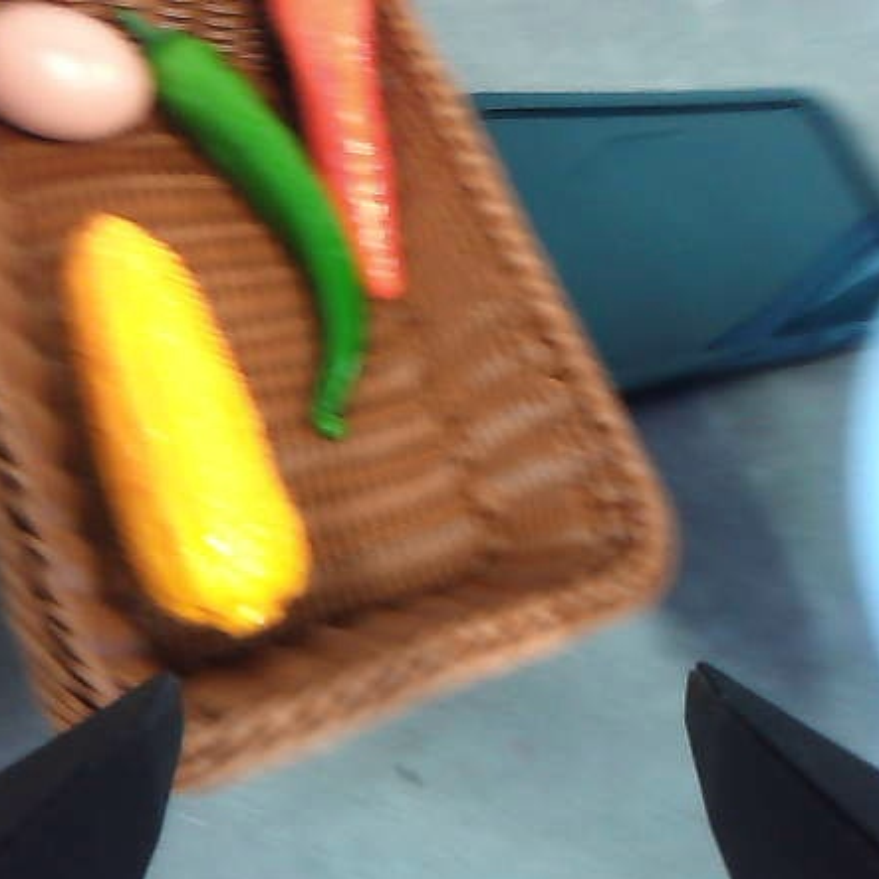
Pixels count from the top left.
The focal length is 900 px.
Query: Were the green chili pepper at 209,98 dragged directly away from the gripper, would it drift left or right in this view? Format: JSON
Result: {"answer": "left"}
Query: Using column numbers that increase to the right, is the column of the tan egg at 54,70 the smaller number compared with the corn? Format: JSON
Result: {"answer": "yes"}
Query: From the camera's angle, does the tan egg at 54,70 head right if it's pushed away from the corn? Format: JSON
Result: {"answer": "no"}
